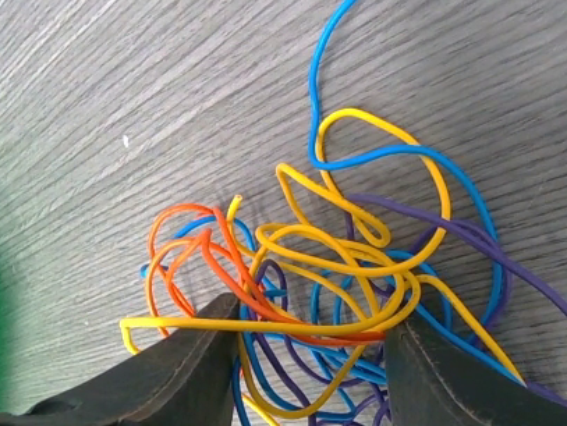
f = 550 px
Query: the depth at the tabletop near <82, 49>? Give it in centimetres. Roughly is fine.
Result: Its depth is about 20 cm.
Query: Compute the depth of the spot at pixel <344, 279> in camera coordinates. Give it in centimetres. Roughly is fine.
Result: It's about 15 cm away.
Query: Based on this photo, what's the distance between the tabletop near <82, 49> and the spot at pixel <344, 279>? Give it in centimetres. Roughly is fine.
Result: Somewhere around 12 cm.
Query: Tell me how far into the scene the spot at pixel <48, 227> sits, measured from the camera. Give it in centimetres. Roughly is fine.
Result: It's about 24 cm away.
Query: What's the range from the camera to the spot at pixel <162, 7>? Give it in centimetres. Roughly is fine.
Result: 17 cm from the camera.
